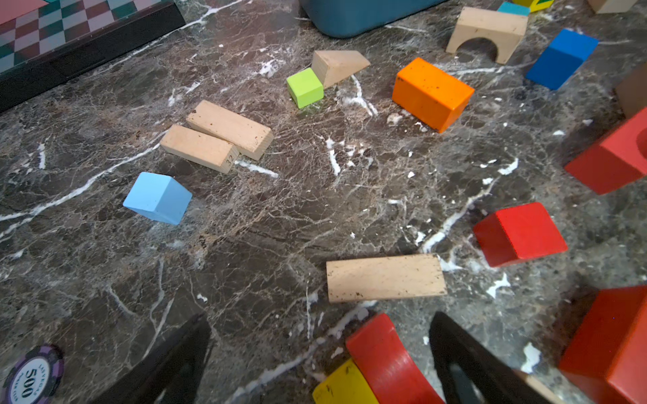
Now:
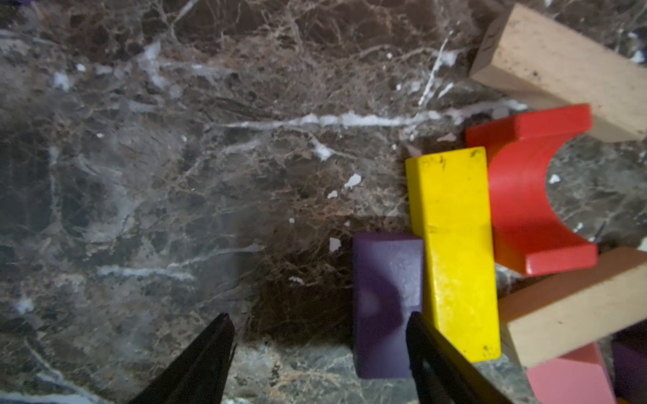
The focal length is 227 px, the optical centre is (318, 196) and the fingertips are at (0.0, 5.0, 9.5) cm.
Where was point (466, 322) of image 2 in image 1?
out of view
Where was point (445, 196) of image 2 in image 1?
out of view
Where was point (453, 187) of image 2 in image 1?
out of view
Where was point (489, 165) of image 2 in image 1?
[364, 373]
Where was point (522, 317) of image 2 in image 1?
out of view
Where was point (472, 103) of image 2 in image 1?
[341, 317]
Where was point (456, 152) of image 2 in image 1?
[336, 373]
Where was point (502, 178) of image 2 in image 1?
[379, 375]
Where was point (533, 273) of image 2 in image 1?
out of view
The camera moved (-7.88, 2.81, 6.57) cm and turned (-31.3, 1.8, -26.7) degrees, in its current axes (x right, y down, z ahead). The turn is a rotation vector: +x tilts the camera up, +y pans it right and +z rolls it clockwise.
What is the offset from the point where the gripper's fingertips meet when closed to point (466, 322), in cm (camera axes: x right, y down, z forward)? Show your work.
In image 1: out of view, so can't triangulate
Depth ≈ 10.1 cm
Right of the camera ≈ 6.6 cm
Down from the camera ≈ 5.3 cm
Offset = (right, down, depth) - fingertips = (6.6, 5.3, 10.1) - (0.0, 5.0, 9.5) = (6.6, 0.3, 0.6) cm
Between the fingers? no
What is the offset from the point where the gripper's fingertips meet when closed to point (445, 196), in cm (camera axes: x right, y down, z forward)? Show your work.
In image 1: out of view, so can't triangulate
Depth ≈ 9.6 cm
Right of the camera = (x - centre x) · depth / focal length = (445 - 318) · 9.6 / 227 = 5.4 cm
Down from the camera = (y - centre y) · depth / focal length = (196 - 196) · 9.6 / 227 = 0.0 cm
Offset = (right, down, depth) - fingertips = (5.4, 0.0, 9.6) - (0.0, 5.0, 9.5) = (5.4, -5.0, 0.1) cm
Between the fingers? no
